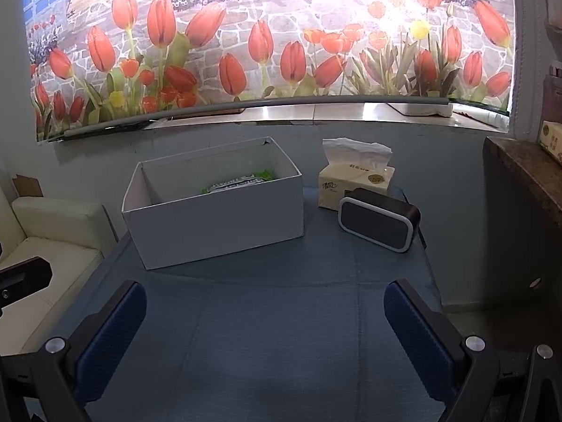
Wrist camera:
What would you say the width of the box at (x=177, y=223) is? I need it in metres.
Looks like 0.281 metres.
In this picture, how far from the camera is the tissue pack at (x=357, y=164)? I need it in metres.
It's roughly 0.520 metres from the lens.
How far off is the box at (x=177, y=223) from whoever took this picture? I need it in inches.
Around 16.9 inches.
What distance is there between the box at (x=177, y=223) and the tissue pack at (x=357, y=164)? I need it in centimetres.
33.7 centimetres or so.
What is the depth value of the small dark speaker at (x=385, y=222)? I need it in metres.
Roughly 0.428 metres from the viewpoint.
